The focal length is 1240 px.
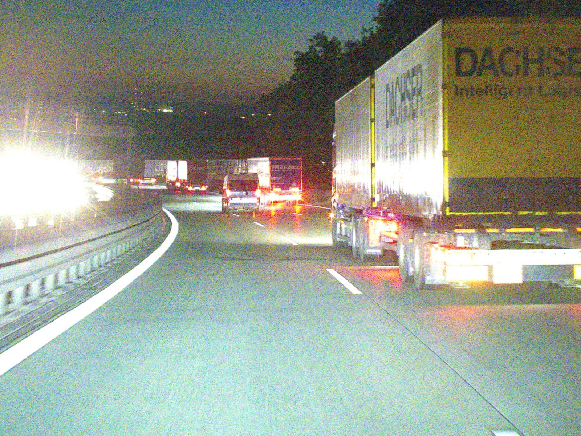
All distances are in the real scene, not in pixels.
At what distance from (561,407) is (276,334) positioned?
5234 millimetres

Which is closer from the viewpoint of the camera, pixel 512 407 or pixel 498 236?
pixel 512 407

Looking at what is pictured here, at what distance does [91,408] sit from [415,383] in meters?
2.74

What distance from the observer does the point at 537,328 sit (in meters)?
14.4

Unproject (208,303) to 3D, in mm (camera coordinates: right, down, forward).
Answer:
(-1173, 1223, 17823)

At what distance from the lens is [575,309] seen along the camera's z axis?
16764mm

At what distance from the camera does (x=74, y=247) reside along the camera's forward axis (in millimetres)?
20691

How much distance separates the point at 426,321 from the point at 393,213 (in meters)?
9.68

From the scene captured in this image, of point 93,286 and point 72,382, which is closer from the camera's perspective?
point 72,382

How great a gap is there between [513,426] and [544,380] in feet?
7.01

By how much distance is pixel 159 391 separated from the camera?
9.80 m

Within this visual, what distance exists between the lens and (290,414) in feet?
28.6

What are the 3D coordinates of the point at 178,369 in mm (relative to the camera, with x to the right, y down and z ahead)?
(-988, 1325, 10980)

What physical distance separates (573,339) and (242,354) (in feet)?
12.0

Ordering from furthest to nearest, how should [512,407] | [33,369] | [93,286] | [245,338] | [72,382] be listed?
[93,286], [245,338], [33,369], [72,382], [512,407]

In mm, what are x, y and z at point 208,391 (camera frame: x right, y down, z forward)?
(-642, 1358, 9805)

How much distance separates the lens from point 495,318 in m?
16.0

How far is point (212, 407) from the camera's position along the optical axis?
30.0 feet

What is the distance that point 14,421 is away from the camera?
8.49m

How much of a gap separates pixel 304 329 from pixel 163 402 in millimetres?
5274

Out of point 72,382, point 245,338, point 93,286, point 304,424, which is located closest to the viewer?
point 304,424

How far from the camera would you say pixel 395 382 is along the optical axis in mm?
10311

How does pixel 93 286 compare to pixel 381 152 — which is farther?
pixel 381 152
